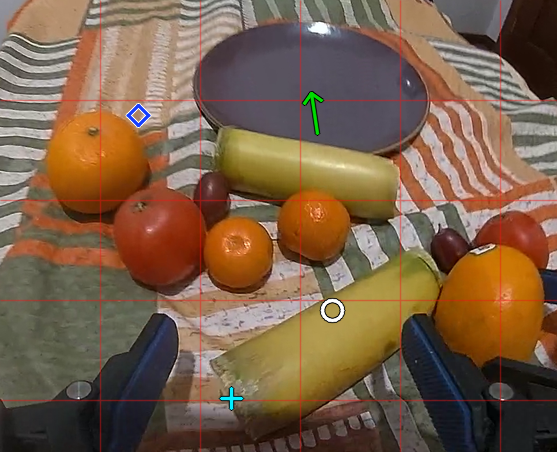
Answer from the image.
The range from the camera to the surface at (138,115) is 25.6cm.
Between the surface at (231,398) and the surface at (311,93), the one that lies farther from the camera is the surface at (311,93).
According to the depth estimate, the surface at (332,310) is 13.6cm from the camera.
